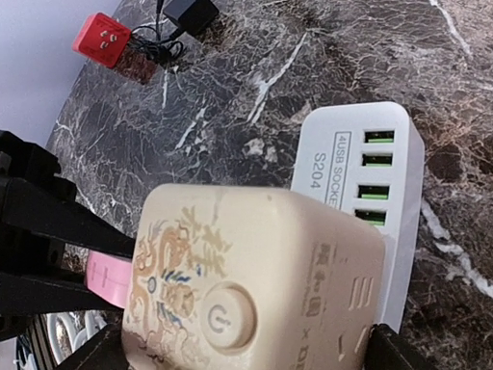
Which image half, left or right, should the arm drop a lid in so it shares a side with the white power strip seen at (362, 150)?
Right

Sweeping left in the camera image, does the gripper travel toward or away from the white power strip?
Away from

Turn the image upside down: which of the white power strip or the beige cube plug would now appear lower?
The white power strip

If the red cube seen at (103, 38) and the beige cube plug were slid sideways until both sat on one line of sight from the camera, which would be hidden behind the other, the red cube seen at (103, 38) or the beige cube plug?
The red cube

Compared with the red cube seen at (103, 38), which side edge of the frame is the beige cube plug closer to, right or left?
Right

In the camera image, is it false that the beige cube plug isn't on the red cube seen at (103, 38)'s right?
Yes

